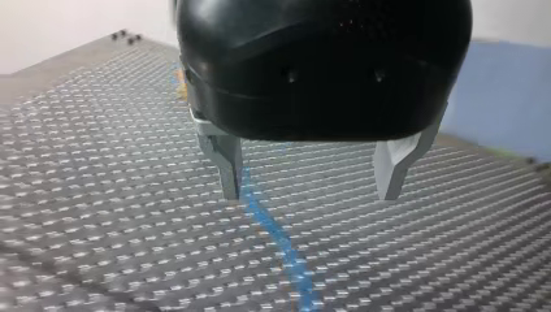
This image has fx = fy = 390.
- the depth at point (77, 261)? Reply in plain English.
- It's about 308 mm away.
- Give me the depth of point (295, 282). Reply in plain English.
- 344 mm.
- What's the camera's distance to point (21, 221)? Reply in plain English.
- I'd estimate 326 mm.
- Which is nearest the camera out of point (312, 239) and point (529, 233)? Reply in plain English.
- It's point (312, 239).
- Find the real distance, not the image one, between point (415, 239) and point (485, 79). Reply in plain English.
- About 748 mm apart.
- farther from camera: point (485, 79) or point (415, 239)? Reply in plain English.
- Point (485, 79) is farther.
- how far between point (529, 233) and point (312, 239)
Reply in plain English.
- My estimate is 308 mm.
